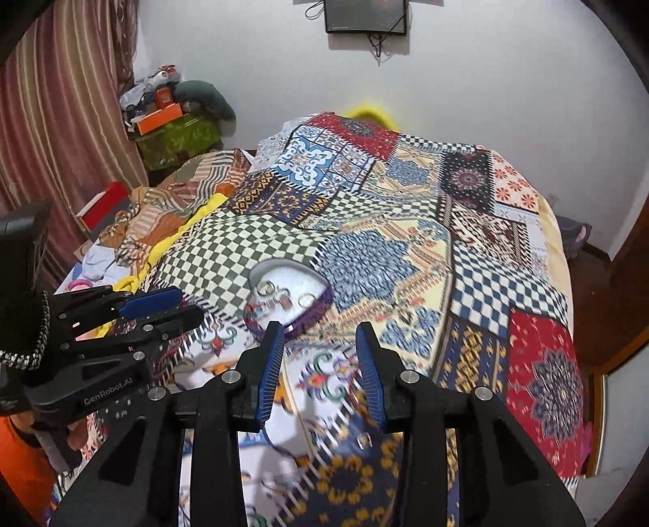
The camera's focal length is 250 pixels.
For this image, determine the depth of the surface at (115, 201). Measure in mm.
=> 870
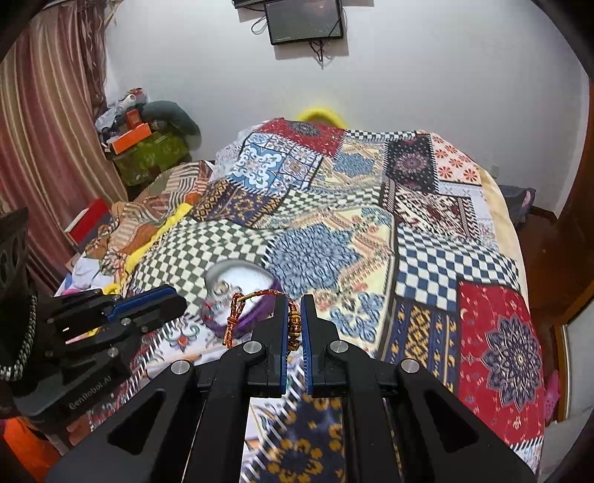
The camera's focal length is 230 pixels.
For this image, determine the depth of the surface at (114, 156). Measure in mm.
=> 1196
